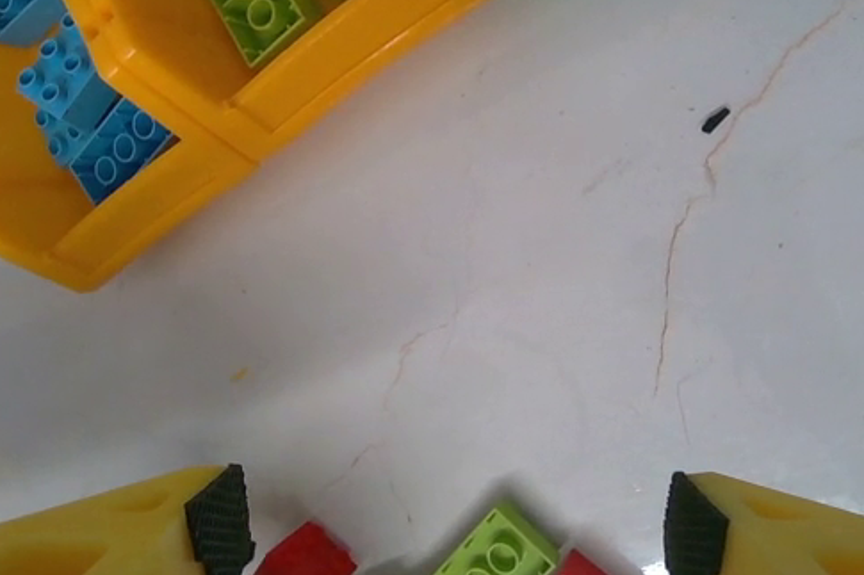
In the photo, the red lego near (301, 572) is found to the left of the gripper.
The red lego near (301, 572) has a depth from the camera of 29.6 centimeters.
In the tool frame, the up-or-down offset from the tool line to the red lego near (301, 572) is 18.3 centimeters down.
